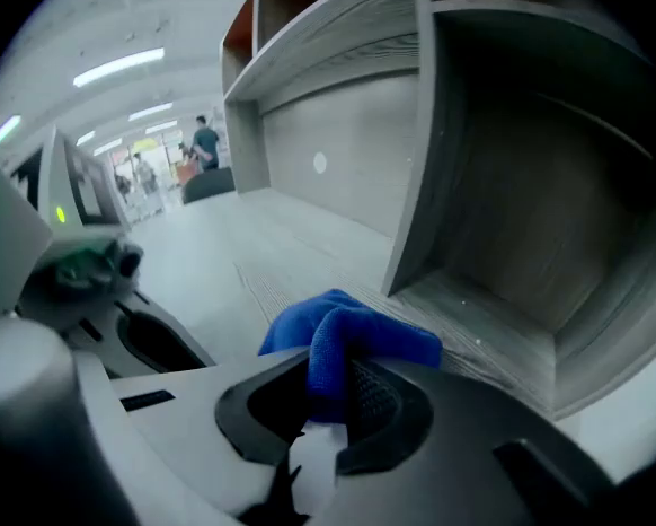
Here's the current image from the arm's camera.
how about the blue cloth @ x=347, y=334, is it farther than 0.2 m from the camera
Format: JSON -> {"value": false}
Checking: how far is the point at x=205, y=191 from my camera right now in m? Format: JSON -> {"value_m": 0.808}
Which is farther from the spot the photo was taken from, the point at x=382, y=149 or the point at x=378, y=213? Format: JSON -> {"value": "point at x=378, y=213"}
